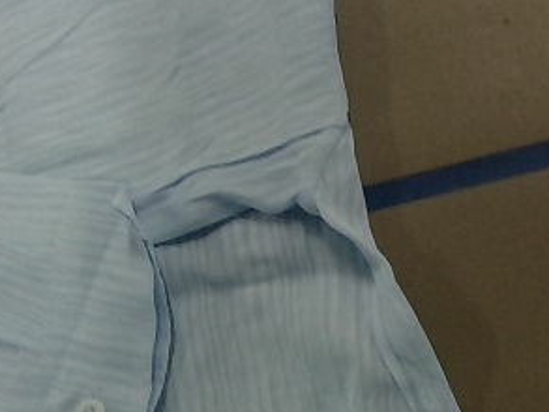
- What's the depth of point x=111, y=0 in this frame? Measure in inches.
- 14.6 in.
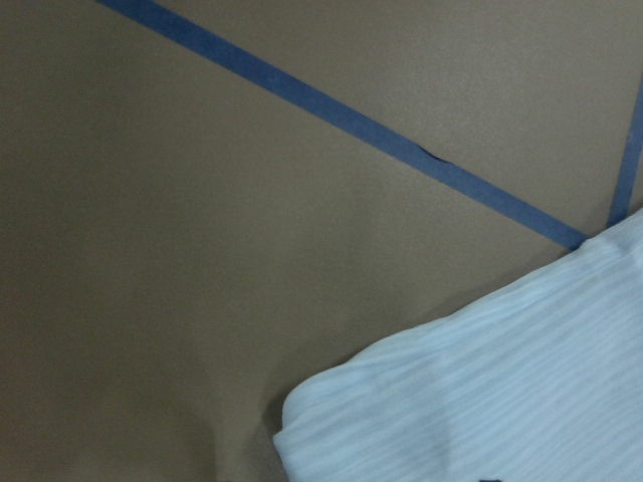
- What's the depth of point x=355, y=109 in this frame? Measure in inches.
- 7.1 in.
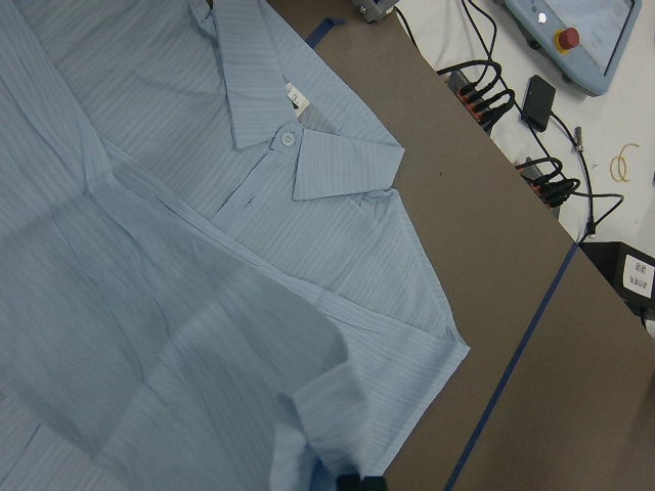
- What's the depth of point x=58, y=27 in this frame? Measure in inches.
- 13.2 in.
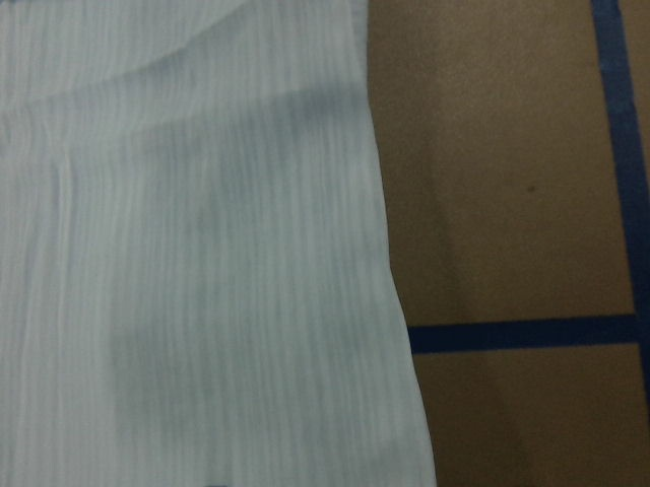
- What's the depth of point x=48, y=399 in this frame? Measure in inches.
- 7.4 in.
